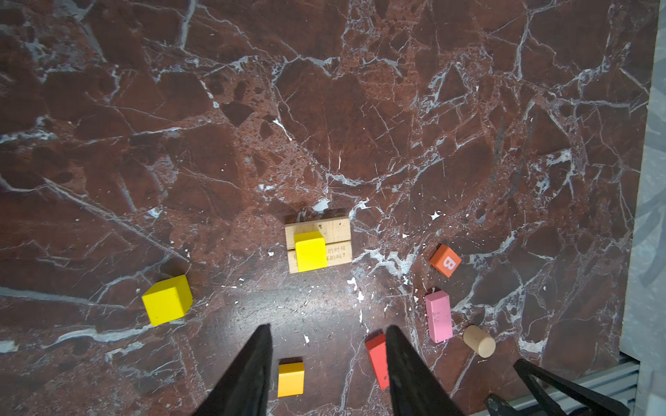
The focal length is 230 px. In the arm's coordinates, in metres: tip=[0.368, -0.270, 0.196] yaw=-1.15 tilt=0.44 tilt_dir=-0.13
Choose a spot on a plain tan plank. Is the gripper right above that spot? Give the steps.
Plain tan plank: at (338, 250)
Spot straight below the gripper: (294, 248)
Gap right in the picture ≈ 0.054 m
Gap up in the picture ≈ -0.014 m
Picture right, in the arm's axes = (cos(yaw), sin(yaw)) = (cos(-1.15), sin(-1.15)) = (0.408, -0.913)
Picture up, in the arm's axes = (-sin(yaw), cos(yaw)) = (0.913, 0.408)
Move = gap right × picture right + gap up × picture up = 0.054 × (0.408, -0.913) + (-0.014) × (0.913, 0.408) = (0.009, -0.055) m
Target = tip + move = (0.368, -0.270) + (0.009, -0.055) = (0.377, -0.325) m
Length of the move = √(0.009² + (-0.055)²) = 0.056 m
Lined up (within 0.02 m)? 0.056 ≥ 0.02, so no
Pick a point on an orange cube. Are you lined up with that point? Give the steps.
Orange cube: at (445, 260)
Spot straight below the gripper: (294, 248)
Gap right in the picture ≈ 0.200 m
Gap up in the picture ≈ -0.037 m
Picture right, in the arm's axes = (cos(yaw), sin(yaw)) = (cos(-1.15), sin(-1.15)) = (0.408, -0.913)
Picture up, in the arm's axes = (-sin(yaw), cos(yaw)) = (0.913, 0.408)
Move = gap right × picture right + gap up × picture up = 0.200 × (0.408, -0.913) + (-0.037) × (0.913, 0.408) = (0.048, -0.198) m
Target = tip + move = (0.368, -0.270) + (0.048, -0.198) = (0.416, -0.468) m
Length of the move = √(0.048² + (-0.198)²) = 0.204 m
Lined up (within 0.02 m)? 0.204 ≥ 0.02, so no
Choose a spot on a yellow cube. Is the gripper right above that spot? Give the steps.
Yellow cube: at (167, 298)
Spot straight below the gripper: (294, 248)
Gap right in the picture ≈ -0.121 m
Gap up in the picture ≈ -0.042 m
Picture right, in the arm's axes = (cos(yaw), sin(yaw)) = (cos(-1.15), sin(-1.15)) = (0.408, -0.913)
Picture up, in the arm's axes = (-sin(yaw), cos(yaw)) = (0.913, 0.408)
Move = gap right × picture right + gap up × picture up = -0.121 × (0.408, -0.913) + (-0.042) × (0.913, 0.408) = (-0.088, 0.093) m
Target = tip + move = (0.368, -0.270) + (-0.088, 0.093) = (0.280, -0.177) m
Length of the move = √((-0.088)² + 0.093²) = 0.128 m
Lined up (within 0.02 m)? 0.128 ≥ 0.02, so no
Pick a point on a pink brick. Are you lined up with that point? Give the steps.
Pink brick: at (438, 305)
Spot straight below the gripper: (294, 248)
Gap right in the picture ≈ 0.194 m
Gap up in the picture ≈ -0.096 m
Picture right, in the arm's axes = (cos(yaw), sin(yaw)) = (cos(-1.15), sin(-1.15)) = (0.408, -0.913)
Picture up, in the arm's axes = (-sin(yaw), cos(yaw)) = (0.913, 0.408)
Move = gap right × picture right + gap up × picture up = 0.194 × (0.408, -0.913) + (-0.096) × (0.913, 0.408) = (-0.008, -0.216) m
Target = tip + move = (0.368, -0.270) + (-0.008, -0.216) = (0.360, -0.486) m
Length of the move = √((-0.008)² + (-0.216)²) = 0.216 m
Lined up (within 0.02 m)? 0.216 ≥ 0.02, so no
